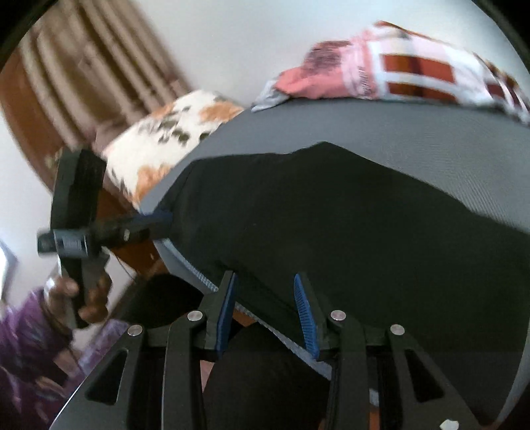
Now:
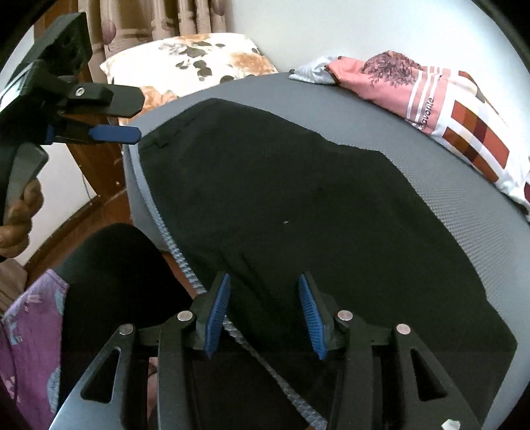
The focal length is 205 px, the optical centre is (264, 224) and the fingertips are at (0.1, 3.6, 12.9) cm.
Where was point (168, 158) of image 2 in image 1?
[177, 216]
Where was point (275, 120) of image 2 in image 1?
[241, 159]
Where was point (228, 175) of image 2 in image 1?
[219, 212]
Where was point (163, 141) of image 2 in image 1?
[170, 205]
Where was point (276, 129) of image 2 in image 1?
[243, 165]
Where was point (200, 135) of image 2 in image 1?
[194, 191]
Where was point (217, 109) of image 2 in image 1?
[201, 167]
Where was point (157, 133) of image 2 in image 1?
[164, 201]
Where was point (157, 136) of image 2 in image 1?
[165, 203]
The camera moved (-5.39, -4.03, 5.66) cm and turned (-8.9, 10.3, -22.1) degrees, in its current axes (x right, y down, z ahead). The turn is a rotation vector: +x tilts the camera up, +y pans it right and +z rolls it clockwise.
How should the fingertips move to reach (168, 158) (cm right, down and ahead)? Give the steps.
Match in image 1: (177, 216)
Lens distortion: too large to triangulate
Estimated depth ~ 22.3 cm
Right of the camera ~ -11.8 cm
Down from the camera ~ -8.1 cm
From the fingertips = (right, down, depth) - fingertips = (-11.8, -8.1, 22.3) - (0.1, 3.6, 12.9) = (-11.9, -11.7, 9.4) cm
If I closed now, would that point be between the fingertips? no
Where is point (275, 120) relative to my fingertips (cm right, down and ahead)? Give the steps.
Match in image 1: (241, 159)
Lens distortion: small
Corrected for the turn = (241, 159) rotated by (8.9, -10.3, 22.1) degrees = (236, 108)
Parallax in x = 236 - 275 = -39 px
Pixels from centre = 236 - 264 = -28 px
Depth = (focal length * move right - pixels from centre * move ahead) / parallax = (205 * (-5.39) - (-28) * 5.66) / (-39) = (-1104.95 - (-158.48)) / (-39) = -946.47 / (-39) = 24.3 cm
Right of the camera ~ 1.4 cm
Down from the camera ~ -13.7 cm
From the fingertips = (right, down, depth) - fingertips = (1.4, -13.7, 24.3) - (0.1, 3.6, 12.9) = (1.3, -17.3, 11.4) cm
If I closed now, would that point be between the fingertips? no
